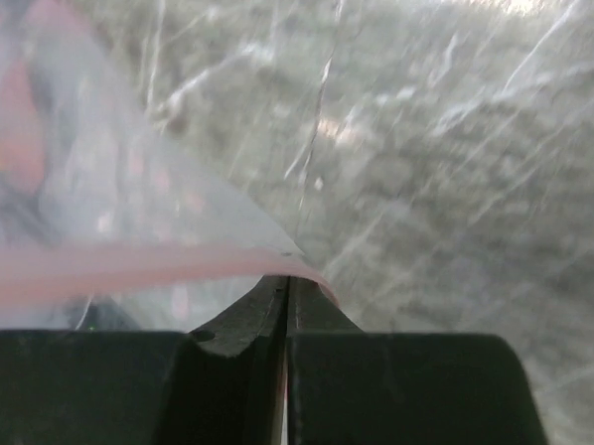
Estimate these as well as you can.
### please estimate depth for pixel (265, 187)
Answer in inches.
9.2 inches

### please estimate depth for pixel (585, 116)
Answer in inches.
5.0 inches

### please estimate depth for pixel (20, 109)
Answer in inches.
14.2 inches

